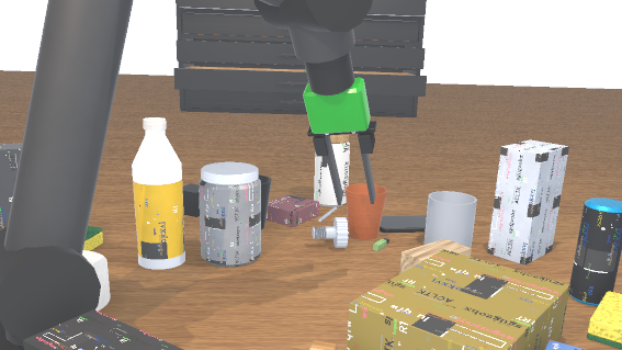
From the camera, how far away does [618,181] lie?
4.573ft

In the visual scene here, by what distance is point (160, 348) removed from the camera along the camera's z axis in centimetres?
47.8

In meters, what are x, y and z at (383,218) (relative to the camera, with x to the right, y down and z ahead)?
(0.130, 0.079, 1.042)

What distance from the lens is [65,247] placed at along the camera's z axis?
548 millimetres

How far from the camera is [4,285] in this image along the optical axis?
20.04 inches

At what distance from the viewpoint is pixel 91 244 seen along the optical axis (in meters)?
0.878

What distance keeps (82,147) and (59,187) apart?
4.1 centimetres

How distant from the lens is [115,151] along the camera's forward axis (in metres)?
1.545

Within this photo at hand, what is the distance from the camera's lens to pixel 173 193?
31.75 inches

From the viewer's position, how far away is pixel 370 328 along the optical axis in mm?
583

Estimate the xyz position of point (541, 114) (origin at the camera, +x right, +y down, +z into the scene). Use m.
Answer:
(0.987, -0.257, 2.497)

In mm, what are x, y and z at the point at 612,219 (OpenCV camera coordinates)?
(373, 56, 710)

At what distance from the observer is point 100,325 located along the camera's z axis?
0.513m
